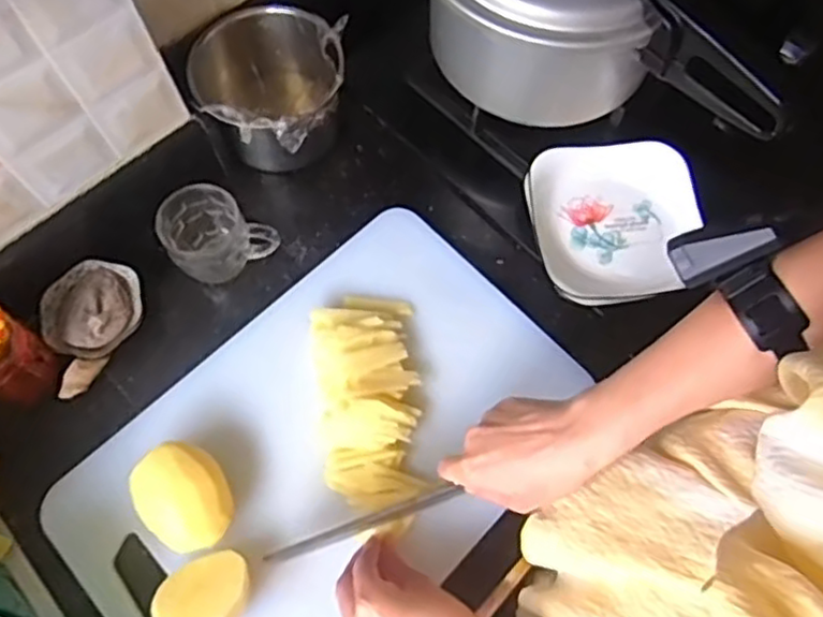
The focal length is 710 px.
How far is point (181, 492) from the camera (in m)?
0.578
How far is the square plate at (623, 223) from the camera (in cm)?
75.2
